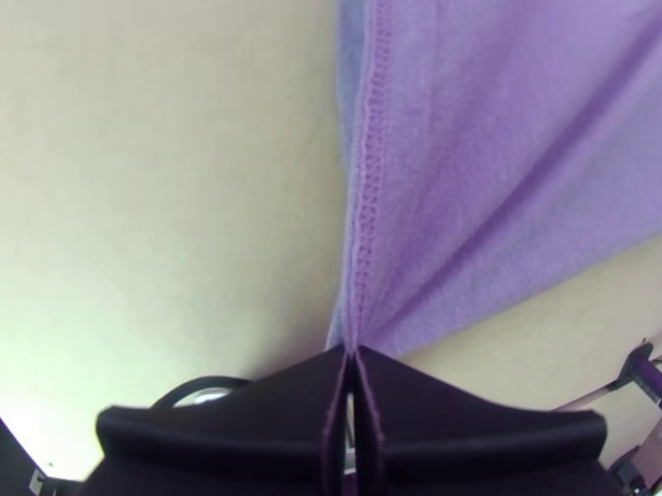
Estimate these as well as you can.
[request] Would you say the stitched hem at column 363, row 230 sits under 8 inches away from the camera? Answer in JSON.
[reply] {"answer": true}
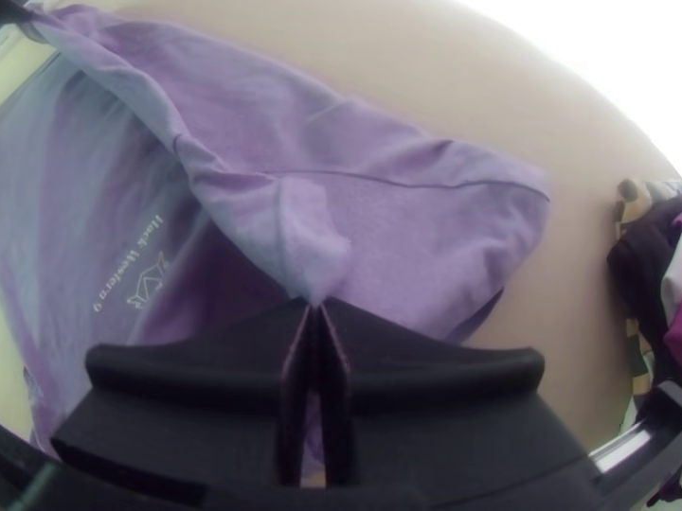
[request] Would you say the t-shirt at column 401, row 226 sits under 3 inches away from the camera? Answer in JSON.
[reply] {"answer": false}
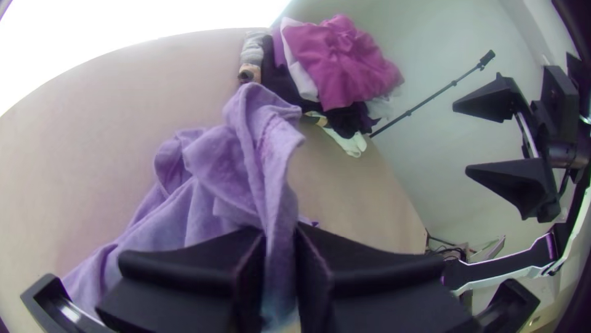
[request] Would you say the surface at column 242, row 192 sits under 1.7 inches away from the camera? Answer in JSON.
[reply] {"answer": false}
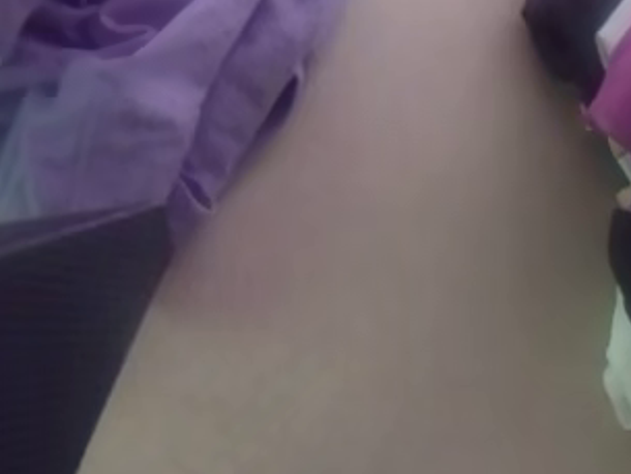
[request] Would you say the t-shirt at column 127, row 7 sits under 20 inches away from the camera? Answer in JSON.
[reply] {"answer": true}
